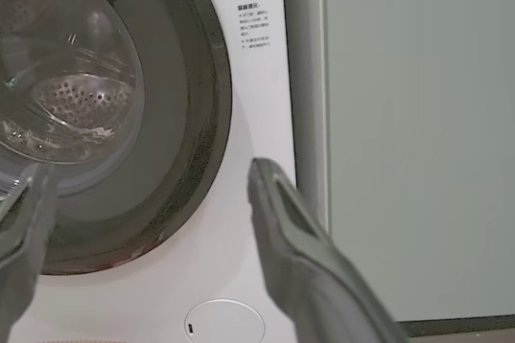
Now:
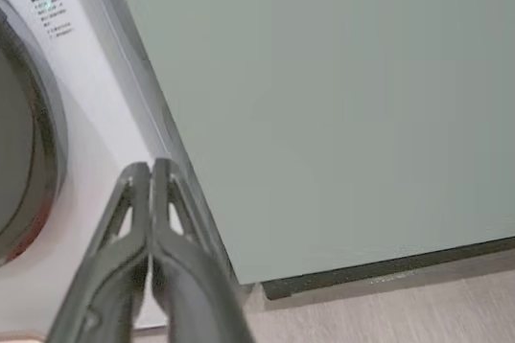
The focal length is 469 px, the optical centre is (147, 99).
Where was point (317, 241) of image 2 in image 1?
[422, 290]
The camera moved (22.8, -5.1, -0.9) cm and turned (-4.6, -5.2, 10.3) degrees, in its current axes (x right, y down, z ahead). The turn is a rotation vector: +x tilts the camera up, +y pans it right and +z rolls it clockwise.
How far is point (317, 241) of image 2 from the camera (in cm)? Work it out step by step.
In image 1: (422, 290)
Lens distortion: small
Without the rotation = (422, 290) rotated by (4.6, 5.2, -10.3) degrees = (503, 201)
Shift in x = 503 - 317 = 186 px
Pixels from centre = 503 - 147 = 356 px
Depth = (focal length * move right - pixels from centre * move ahead) / shift = (469 * 22.8 - 356 * (-0.9)) / 186 = (10693.2 - (-320.4)) / 186 = 11013.6 / 186 = 59.2 cm
